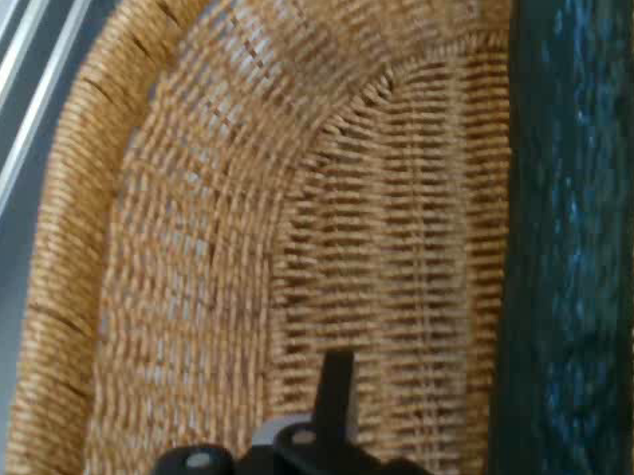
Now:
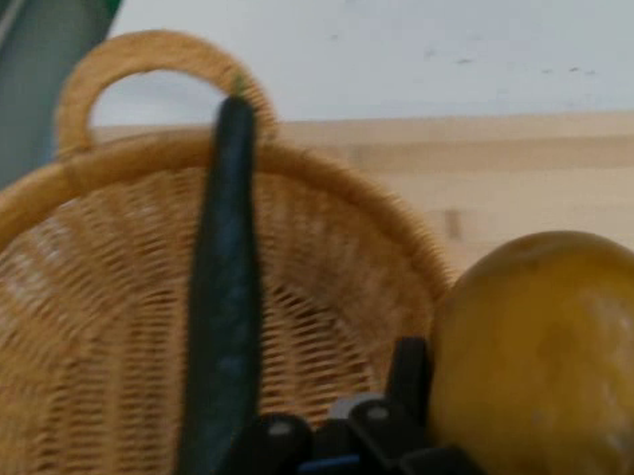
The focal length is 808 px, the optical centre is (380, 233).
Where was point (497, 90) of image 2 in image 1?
out of view
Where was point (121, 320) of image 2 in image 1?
[379, 104]
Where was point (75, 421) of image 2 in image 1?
[329, 241]
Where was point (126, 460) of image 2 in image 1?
[404, 295]
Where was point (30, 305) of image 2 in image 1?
[259, 82]
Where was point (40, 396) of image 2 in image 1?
[280, 207]
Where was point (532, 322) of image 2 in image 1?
out of view
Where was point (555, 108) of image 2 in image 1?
out of view
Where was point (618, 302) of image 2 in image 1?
out of view
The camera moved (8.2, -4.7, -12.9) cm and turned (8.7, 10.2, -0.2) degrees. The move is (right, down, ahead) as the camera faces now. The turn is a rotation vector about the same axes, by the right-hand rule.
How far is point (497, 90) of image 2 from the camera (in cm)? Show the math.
Match in image 1: out of view, so can't triangulate
Estimated depth ~ 54.4 cm
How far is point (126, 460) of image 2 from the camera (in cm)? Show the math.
Match in image 1: (404, 295)
Lens distortion: small
Corrected for the turn = (404, 295) rotated by (-8.7, -10.2, 0.2) degrees = (257, 422)
Disparity in x = 257 - 126 = 131 px
Pixels from centre = 257 - 380 = -123 px
Depth = (focal length * move right - pixels from centre * move ahead) / disparity = (808 * 8.2 - (-123) * (-12.9)) / 131 = (6625.6 - 1586.7) / 131 = 5038.9 / 131 = 38.5 cm
